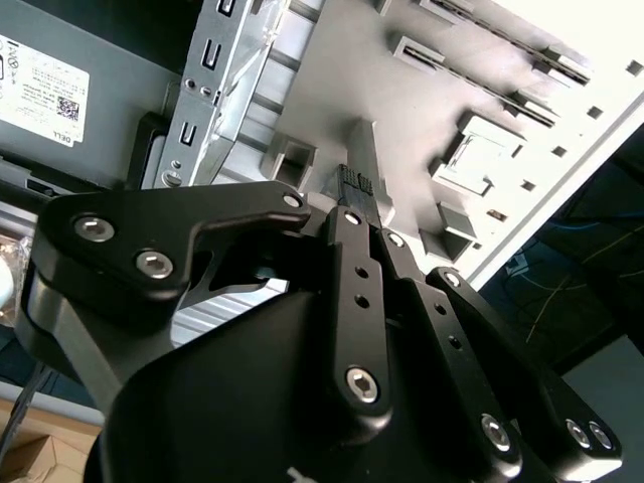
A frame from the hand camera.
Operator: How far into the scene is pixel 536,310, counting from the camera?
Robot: 62.0 inches
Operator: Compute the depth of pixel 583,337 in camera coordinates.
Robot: 65.5 inches
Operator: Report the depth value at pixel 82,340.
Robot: 2.8 inches
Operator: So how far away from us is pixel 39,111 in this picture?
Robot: 7.7 inches
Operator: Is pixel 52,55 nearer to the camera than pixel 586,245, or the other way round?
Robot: pixel 52,55
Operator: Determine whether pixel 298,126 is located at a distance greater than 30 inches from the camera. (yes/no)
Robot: no
